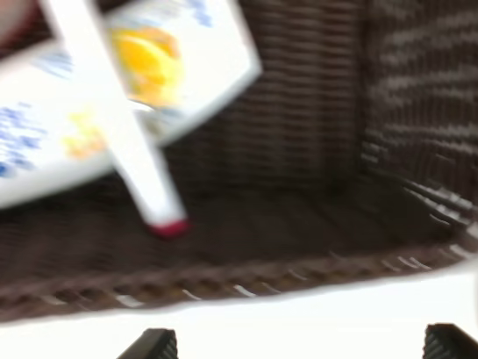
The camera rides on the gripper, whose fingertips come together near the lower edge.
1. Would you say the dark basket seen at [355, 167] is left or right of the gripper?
Easy: right.
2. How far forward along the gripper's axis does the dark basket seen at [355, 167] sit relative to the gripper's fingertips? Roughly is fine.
That'd be 16 centimetres.
